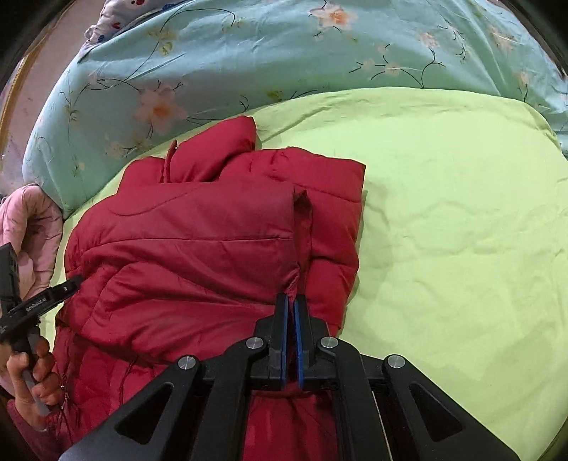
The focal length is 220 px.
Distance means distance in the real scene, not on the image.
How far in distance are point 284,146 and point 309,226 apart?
189 mm

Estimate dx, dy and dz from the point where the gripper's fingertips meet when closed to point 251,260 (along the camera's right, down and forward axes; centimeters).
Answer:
(-2.1, -2.7, -0.8)

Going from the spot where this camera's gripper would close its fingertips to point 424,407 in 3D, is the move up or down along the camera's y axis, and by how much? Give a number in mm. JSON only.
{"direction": "down", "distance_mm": 19}

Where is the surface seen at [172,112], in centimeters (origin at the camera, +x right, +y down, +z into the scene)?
(-19.9, -22.6, 29.2)

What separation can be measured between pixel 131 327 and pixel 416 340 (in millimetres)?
195

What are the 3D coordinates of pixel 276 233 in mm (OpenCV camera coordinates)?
(-6, -5, 123)

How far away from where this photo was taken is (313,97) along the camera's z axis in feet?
0.924

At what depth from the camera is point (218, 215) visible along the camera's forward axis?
0.422 ft

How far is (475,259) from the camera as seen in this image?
0.127 metres

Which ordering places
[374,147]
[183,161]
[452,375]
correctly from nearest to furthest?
[452,375], [374,147], [183,161]

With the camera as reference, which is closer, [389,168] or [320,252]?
[320,252]

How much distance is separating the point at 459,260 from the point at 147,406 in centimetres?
20.4

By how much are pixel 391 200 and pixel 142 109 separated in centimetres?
41.4

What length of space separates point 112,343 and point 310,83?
1.310ft

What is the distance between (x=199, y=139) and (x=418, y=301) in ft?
1.010

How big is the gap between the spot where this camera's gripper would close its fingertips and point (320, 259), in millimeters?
35

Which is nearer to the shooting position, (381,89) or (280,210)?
(280,210)

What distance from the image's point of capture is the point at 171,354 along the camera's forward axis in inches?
4.49

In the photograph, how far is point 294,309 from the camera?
0.107 metres

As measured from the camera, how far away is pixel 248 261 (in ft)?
0.400

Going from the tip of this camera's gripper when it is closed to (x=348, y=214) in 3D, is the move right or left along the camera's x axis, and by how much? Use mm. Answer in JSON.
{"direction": "right", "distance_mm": 42}

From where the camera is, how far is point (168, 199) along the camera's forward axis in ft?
0.464

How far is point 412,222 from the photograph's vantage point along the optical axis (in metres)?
0.166

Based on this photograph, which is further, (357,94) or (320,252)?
(357,94)

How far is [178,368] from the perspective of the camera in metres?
0.061

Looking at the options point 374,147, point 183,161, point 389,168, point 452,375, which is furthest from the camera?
point 183,161

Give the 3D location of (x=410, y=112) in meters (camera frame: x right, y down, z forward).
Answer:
(0.179, -0.191, 0.242)
